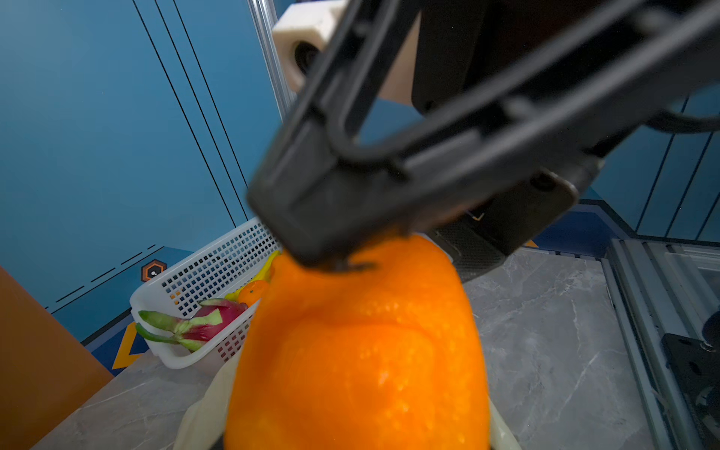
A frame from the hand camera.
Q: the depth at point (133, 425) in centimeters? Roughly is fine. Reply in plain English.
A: It's about 37 cm away.
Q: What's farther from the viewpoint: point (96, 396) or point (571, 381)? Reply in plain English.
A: That would be point (96, 396).
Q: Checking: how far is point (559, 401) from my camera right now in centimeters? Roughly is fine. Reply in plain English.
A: The depth is 30 cm.
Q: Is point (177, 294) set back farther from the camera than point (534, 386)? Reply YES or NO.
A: YES
